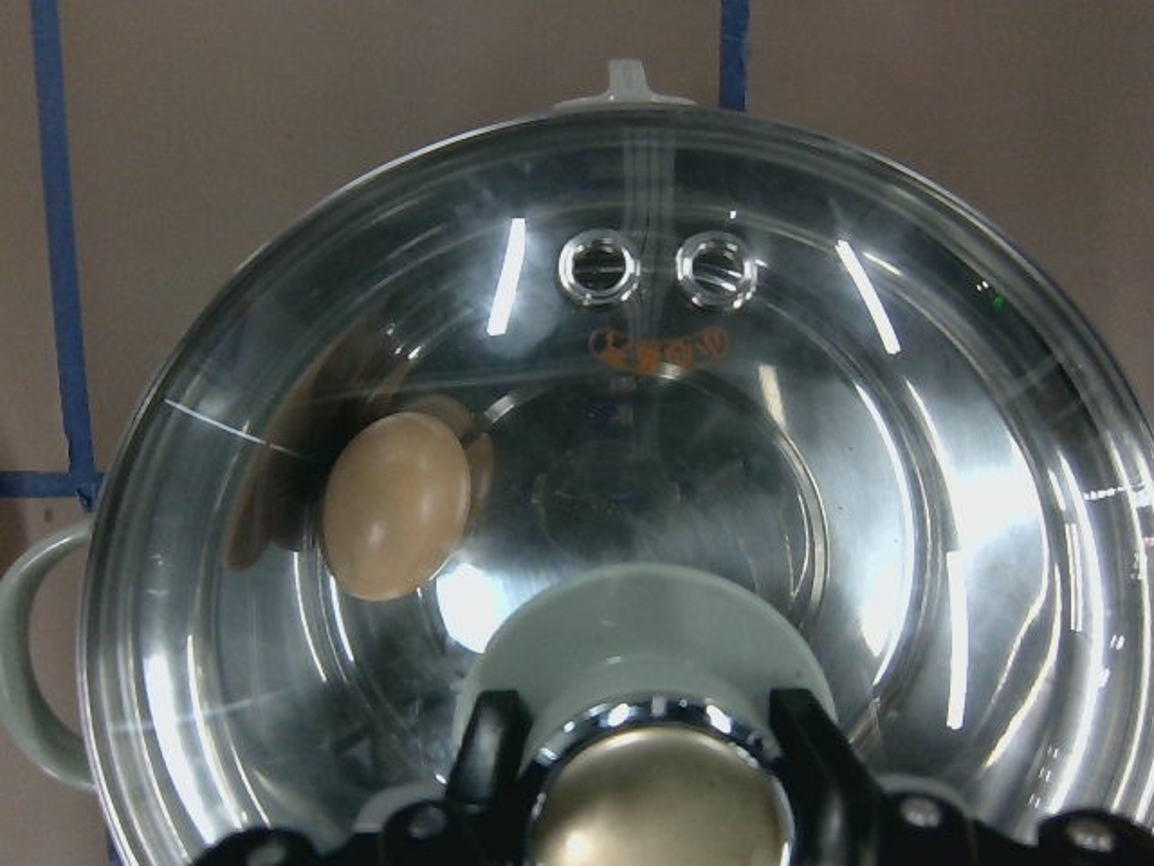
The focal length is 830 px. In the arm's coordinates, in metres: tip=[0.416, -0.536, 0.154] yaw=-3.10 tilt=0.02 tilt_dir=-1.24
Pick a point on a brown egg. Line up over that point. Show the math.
Brown egg: pixel (393, 509)
Spot straight below the gripper: (644, 741)
Error right in the picture ≈ -0.066 m
Error up in the picture ≈ 0.033 m
Picture right, in the arm's axes = (cos(yaw), sin(yaw)) = (cos(-3.10), sin(-3.10)) = (-0.999, -0.042)
Picture up, in the arm's axes = (-sin(yaw), cos(yaw)) = (0.042, -0.999)
Move = error right · picture right + error up · picture up = -0.066 · (-0.999, -0.042) + 0.033 · (0.042, -0.999) = (0.067, -0.030) m
Goal = tip + move = (0.416, -0.536) + (0.067, -0.030) = (0.483, -0.566) m
Length of the move = √(0.067² + (-0.030)²) = 0.073 m
Lined up already (within 0.02 m)? 0.073 ≥ 0.02, so no
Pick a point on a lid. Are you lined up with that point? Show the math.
Lid: pixel (826, 396)
Spot straight below the gripper: (644, 741)
Error right in the picture ≈ 0.060 m
Error up in the picture ≈ 0.063 m
Picture right, in the arm's axes = (cos(yaw), sin(yaw)) = (cos(-3.10), sin(-3.10)) = (-0.999, -0.042)
Picture up, in the arm's axes = (-sin(yaw), cos(yaw)) = (0.042, -0.999)
Move = error right · picture right + error up · picture up = 0.060 · (-0.999, -0.042) + 0.063 · (0.042, -0.999) = (-0.057, -0.065) m
Goal = tip + move = (0.416, -0.536) + (-0.057, -0.065) = (0.359, -0.601) m
Length of the move = √((-0.057)² + (-0.065)²) = 0.086 m
Lined up (within 0.02 m)? 0.086 ≥ 0.02, so no
